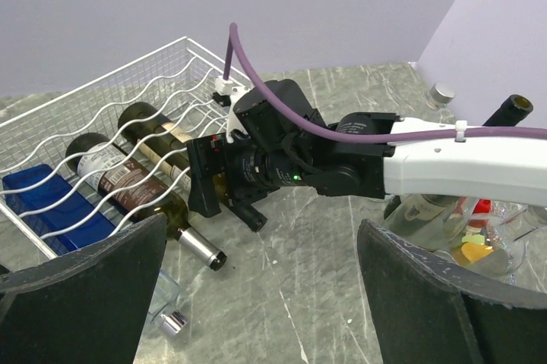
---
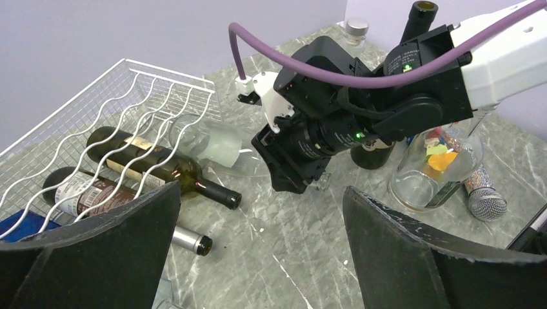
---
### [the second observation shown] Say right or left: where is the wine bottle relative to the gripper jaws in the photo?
right

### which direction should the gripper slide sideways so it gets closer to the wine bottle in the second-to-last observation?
left

